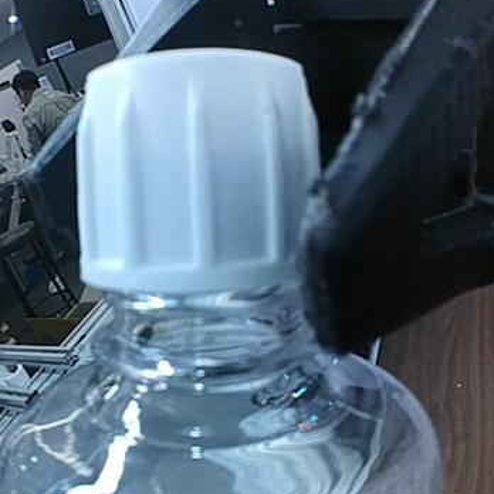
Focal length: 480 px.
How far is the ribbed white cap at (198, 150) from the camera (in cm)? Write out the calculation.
Actual size ≈ 3.2 cm
Opposite edges: (198, 50), (198, 294)
Apparent size = 294 - 50 = 244 px
Depth = focal length × actual size / apparent size = 480 × 3.2 / 244 = 6.3 cm
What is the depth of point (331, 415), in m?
0.067
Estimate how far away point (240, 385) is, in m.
0.066
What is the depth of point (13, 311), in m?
2.922
